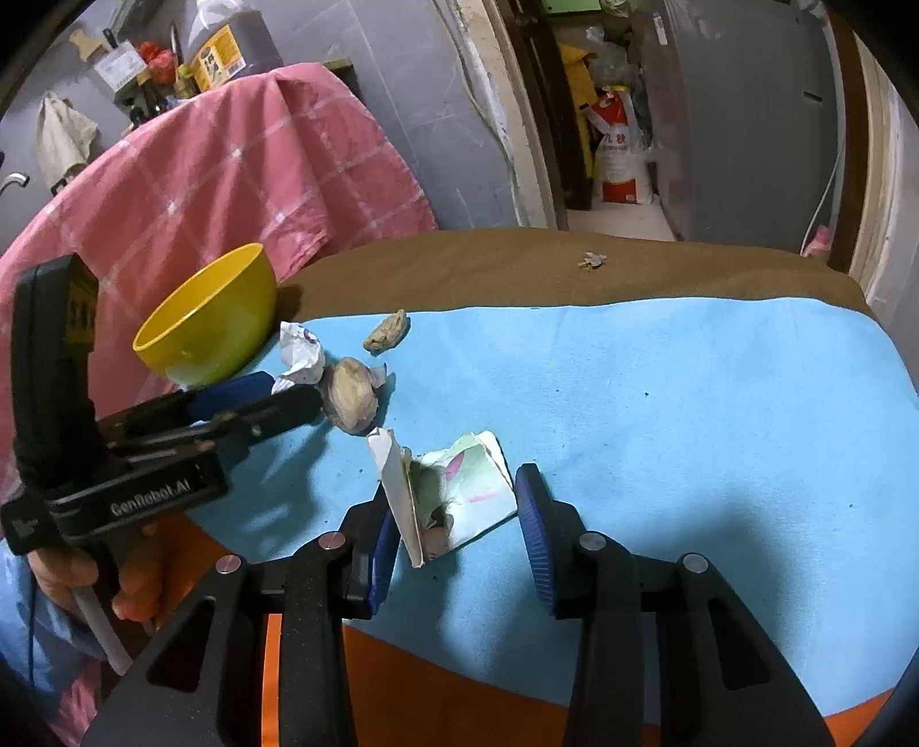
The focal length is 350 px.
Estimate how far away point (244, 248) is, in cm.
25.8
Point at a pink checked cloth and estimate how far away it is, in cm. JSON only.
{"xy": [279, 159], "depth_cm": 32.3}
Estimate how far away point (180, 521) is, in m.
0.149
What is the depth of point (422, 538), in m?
0.109
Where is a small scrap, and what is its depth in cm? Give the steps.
Position in the image: (387, 335)
Edge pixels: (370, 352), (406, 316)
Apparent size = √((406 − 370)² + (352 − 316)²) = 51 px
Physical size ≈ 2.6 cm
Distance = focal length × physical size ÷ apparent size = 350 × 2.6 ÷ 51 = 17.8 cm
